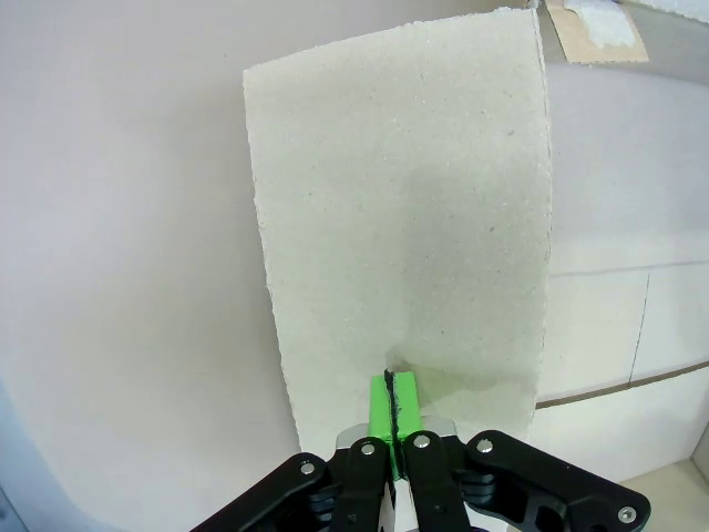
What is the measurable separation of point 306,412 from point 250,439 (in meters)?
0.138

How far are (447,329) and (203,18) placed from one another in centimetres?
21.5

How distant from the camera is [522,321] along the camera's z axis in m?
0.129

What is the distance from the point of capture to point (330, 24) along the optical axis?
0.191 metres

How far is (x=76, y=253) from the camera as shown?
0.816 ft

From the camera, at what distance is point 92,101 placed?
0.212 m

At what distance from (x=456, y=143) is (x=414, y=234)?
34 millimetres

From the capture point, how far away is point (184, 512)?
13.14 inches

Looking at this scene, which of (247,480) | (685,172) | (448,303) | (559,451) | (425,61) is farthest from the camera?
(247,480)

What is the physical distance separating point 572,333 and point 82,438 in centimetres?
44.5

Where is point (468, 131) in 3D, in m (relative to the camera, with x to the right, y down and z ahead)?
(0.036, -0.043, 0.116)

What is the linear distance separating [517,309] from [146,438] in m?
0.323

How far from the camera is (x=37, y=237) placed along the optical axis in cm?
24.9

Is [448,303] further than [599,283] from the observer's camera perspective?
No

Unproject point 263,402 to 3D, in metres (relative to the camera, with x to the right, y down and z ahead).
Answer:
(-0.064, 0.094, 0.273)

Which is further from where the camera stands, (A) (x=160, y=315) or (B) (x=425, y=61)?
(A) (x=160, y=315)

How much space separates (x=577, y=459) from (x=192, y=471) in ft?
1.092

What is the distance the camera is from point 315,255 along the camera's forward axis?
0.494ft

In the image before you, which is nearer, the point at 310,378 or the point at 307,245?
the point at 307,245

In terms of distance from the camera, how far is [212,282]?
0.245 metres

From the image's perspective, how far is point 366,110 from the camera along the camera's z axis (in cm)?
12.6

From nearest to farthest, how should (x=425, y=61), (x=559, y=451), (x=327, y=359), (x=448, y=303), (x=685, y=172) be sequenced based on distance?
(x=425, y=61) → (x=448, y=303) → (x=327, y=359) → (x=685, y=172) → (x=559, y=451)

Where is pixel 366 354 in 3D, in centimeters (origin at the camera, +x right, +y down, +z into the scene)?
(0.5, 3.3, 15.7)
